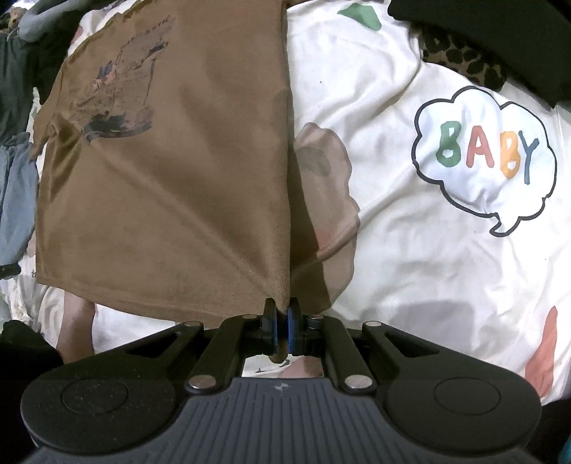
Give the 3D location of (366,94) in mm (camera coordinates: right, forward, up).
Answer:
(75, 211, 137)

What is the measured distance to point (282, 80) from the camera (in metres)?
0.233

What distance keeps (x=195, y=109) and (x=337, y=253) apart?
0.638ft

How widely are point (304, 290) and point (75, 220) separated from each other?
1.062 ft

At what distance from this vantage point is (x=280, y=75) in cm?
23.5

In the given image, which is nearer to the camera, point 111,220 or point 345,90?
point 345,90

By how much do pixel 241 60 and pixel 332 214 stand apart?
20.1 centimetres

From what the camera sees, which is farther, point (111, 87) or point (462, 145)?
point (111, 87)

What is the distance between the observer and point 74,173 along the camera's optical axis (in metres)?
0.298

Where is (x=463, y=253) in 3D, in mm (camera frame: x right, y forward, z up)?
(153, 193, -9)

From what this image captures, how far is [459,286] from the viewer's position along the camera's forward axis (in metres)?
0.192

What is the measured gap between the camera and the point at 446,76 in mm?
188

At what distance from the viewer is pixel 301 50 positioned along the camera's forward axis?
9.28 inches

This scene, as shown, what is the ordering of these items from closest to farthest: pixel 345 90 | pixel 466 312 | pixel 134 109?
pixel 466 312 < pixel 345 90 < pixel 134 109

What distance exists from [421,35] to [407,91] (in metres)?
0.074

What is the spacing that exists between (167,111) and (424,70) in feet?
0.885

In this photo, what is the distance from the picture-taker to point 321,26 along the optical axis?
227 mm

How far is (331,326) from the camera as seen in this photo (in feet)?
0.304

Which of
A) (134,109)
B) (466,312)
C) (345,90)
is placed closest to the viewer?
(466,312)

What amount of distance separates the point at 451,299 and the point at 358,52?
25.5 centimetres

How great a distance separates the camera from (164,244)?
0.763 feet

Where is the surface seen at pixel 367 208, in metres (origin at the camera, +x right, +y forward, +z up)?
(0.068, 0.213, 0.029)

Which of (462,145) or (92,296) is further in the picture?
(92,296)
